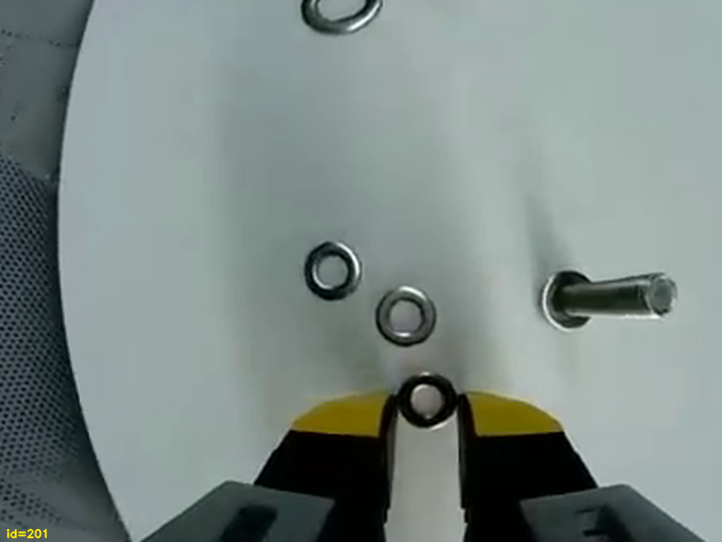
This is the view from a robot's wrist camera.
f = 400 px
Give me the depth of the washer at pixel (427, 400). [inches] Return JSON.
{"estimate_in": 5.2}

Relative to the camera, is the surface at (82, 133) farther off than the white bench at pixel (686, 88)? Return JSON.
{"estimate": true}

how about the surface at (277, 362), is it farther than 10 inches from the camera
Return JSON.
{"estimate": false}

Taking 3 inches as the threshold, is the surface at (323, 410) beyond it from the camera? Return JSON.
{"estimate": true}

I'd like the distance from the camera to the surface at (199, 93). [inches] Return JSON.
{"estimate_in": 6.0}

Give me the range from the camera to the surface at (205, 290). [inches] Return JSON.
{"estimate_in": 5.7}

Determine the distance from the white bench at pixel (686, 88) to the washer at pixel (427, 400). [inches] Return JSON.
{"estimate_in": 7.0}

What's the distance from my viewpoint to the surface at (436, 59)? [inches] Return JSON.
{"estimate_in": 5.5}

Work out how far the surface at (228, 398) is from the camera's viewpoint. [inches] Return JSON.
{"estimate_in": 5.5}

